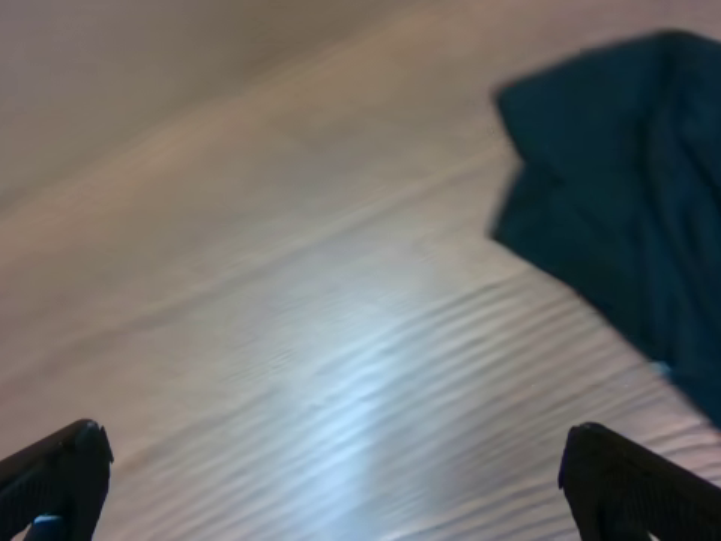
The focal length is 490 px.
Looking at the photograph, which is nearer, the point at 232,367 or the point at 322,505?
the point at 322,505

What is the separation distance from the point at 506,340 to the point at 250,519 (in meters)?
0.208

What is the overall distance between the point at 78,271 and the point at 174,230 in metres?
0.085

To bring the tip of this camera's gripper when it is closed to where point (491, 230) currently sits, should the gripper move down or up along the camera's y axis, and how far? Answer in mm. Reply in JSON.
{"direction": "up", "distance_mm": 63}

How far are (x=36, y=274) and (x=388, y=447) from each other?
1.009 feet

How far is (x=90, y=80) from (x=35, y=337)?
0.743ft

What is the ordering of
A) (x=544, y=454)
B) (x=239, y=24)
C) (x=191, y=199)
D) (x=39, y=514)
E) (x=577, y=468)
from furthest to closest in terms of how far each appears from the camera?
(x=239, y=24) → (x=191, y=199) → (x=544, y=454) → (x=577, y=468) → (x=39, y=514)

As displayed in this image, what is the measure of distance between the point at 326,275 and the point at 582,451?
272mm

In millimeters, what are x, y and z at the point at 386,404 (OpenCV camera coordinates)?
(17, 90, 329)

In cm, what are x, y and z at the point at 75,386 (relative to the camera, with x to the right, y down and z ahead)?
(-21.4, 8.8, 35.4)

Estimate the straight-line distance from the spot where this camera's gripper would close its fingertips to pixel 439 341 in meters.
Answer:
0.247

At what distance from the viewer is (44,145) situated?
1.332ft

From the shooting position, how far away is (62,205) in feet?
1.284

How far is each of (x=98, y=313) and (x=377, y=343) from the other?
0.217m

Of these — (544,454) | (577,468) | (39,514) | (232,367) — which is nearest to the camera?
(39,514)

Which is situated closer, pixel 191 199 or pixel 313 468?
pixel 313 468

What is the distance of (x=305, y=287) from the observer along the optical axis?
0.353 metres

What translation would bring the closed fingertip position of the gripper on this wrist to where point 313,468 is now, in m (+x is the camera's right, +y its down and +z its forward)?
(-0.027, 0.097, 0.229)

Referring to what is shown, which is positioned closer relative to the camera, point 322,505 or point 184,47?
point 322,505

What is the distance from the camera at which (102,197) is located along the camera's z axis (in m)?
0.388

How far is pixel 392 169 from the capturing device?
36.7cm

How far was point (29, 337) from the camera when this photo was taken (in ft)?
1.205

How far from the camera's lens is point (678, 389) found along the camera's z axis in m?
0.312

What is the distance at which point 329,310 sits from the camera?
13.70 inches

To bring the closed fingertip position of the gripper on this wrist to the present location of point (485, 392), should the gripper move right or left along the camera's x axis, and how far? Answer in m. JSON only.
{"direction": "right", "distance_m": 0.087}

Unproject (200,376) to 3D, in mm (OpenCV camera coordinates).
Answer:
(-116, 76, 346)

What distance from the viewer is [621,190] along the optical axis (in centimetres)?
34.2
